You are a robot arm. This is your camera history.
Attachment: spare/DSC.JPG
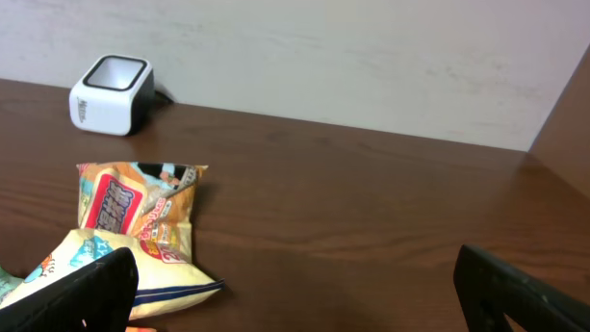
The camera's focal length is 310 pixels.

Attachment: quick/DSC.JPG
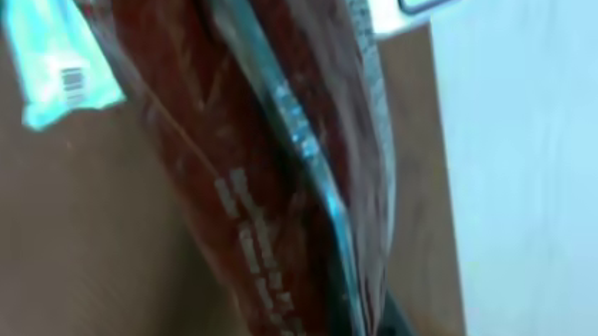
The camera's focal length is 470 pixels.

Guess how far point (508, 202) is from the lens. About 574 mm
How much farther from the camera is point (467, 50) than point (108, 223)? About 162 mm
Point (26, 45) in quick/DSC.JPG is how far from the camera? About 257 mm
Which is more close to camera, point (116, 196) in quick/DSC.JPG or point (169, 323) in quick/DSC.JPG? Point (116, 196) in quick/DSC.JPG
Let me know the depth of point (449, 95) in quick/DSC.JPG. About 551 mm
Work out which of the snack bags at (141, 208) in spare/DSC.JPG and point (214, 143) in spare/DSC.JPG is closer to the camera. The snack bags at (141, 208) in spare/DSC.JPG
